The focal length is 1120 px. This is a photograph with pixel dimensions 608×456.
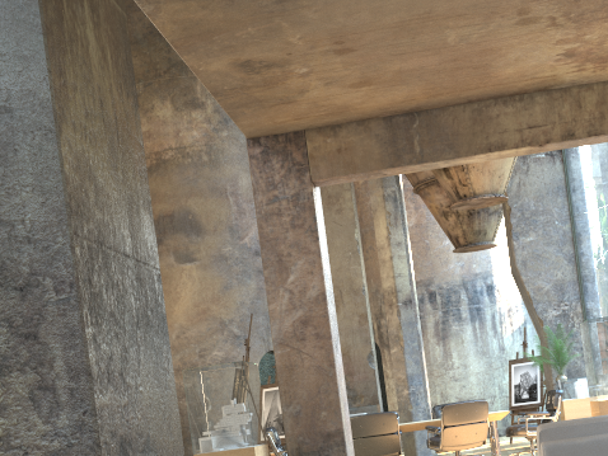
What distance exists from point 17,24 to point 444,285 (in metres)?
21.2

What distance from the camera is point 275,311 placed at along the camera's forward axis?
11519 mm

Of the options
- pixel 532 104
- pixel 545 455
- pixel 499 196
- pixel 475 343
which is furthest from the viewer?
pixel 475 343

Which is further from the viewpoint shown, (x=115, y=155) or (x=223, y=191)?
(x=223, y=191)

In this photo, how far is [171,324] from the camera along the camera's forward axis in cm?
2545

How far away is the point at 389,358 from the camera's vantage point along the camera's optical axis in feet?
81.7

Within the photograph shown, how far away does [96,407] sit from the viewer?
3762 millimetres

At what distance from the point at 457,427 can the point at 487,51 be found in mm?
4990

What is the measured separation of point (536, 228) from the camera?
696 inches

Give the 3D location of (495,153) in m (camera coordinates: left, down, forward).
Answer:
(-1.92, -0.73, 11.45)

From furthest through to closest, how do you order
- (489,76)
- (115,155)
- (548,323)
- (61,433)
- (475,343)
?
(475,343)
(548,323)
(489,76)
(115,155)
(61,433)

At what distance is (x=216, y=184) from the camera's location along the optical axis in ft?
85.2

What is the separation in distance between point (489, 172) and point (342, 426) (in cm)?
574

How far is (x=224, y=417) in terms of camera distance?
80.9ft

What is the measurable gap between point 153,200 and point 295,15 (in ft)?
58.1

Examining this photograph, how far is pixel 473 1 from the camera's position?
8.76m

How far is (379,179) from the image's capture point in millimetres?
17758

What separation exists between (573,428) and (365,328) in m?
12.5

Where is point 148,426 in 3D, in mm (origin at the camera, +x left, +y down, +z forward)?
(612, 771, 4331)

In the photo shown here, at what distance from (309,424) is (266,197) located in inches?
93.5

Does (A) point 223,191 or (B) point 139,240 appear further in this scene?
(A) point 223,191

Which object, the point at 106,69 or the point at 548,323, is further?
the point at 548,323

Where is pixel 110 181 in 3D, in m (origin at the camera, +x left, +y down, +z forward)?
(0.74, -0.17, 4.42)
